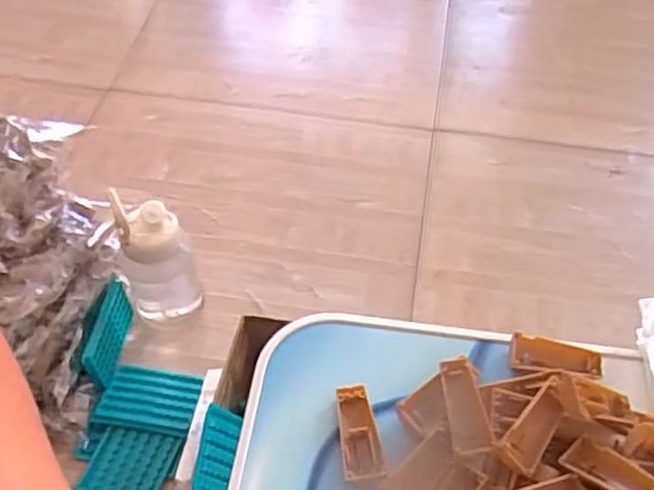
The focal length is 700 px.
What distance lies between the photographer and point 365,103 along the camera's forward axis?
125.8 centimetres

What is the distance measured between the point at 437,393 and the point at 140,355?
27.74 inches

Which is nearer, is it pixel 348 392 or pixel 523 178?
pixel 348 392

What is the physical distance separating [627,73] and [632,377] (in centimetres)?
103.0

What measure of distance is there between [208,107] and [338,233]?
0.358m

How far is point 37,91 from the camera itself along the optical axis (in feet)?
4.221

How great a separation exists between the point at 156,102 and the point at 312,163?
0.316m

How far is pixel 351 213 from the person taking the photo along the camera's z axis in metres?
1.124

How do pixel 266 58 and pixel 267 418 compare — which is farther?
pixel 266 58

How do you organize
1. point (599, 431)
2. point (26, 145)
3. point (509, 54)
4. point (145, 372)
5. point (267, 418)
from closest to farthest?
point (599, 431), point (267, 418), point (26, 145), point (145, 372), point (509, 54)

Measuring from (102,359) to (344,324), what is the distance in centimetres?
60.6

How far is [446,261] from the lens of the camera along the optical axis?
1050 millimetres

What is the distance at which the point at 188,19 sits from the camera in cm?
143.1

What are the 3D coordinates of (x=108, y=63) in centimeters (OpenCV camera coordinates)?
(-41.5, -34.5, 135.6)

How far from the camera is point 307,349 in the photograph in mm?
393

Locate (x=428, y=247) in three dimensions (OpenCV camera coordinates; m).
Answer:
(0.156, 0.003, 1.066)

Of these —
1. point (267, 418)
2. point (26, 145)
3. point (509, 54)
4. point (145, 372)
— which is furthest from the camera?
point (509, 54)

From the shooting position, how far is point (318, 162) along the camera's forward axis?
1.182 metres

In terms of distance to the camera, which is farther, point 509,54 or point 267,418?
point 509,54

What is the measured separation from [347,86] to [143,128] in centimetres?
37.4

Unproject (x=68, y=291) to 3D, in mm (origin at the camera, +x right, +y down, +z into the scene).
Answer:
(-317, 58, 878)

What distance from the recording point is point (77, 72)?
1328 millimetres

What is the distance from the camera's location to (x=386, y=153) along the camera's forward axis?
3.928ft
